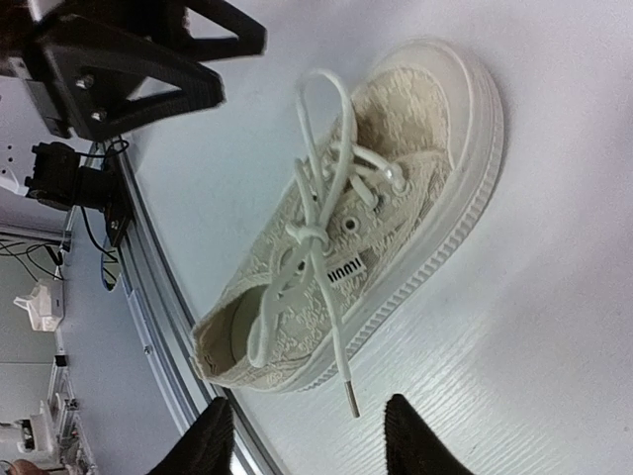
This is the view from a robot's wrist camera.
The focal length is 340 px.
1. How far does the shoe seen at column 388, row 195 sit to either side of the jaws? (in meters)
Right by 0.036 meters.
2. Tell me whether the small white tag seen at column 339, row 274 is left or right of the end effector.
Right.
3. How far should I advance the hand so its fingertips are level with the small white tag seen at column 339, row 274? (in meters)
0.076 meters.
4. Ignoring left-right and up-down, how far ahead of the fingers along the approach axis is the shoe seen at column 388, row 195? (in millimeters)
92 millimeters.
